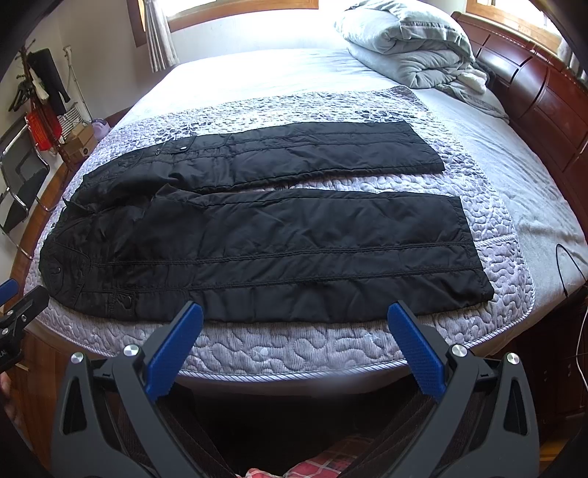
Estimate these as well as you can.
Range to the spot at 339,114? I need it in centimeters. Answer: About 54.4 centimeters from the camera.
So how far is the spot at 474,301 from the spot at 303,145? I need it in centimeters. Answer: The distance is about 42.1 centimeters.
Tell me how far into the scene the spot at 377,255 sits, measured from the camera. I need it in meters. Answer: It's 0.298 meters away.
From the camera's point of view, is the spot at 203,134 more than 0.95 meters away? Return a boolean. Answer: false
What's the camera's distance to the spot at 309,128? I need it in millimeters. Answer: The spot at 309,128 sits about 468 millimeters away.
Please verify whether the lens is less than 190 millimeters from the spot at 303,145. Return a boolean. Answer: false
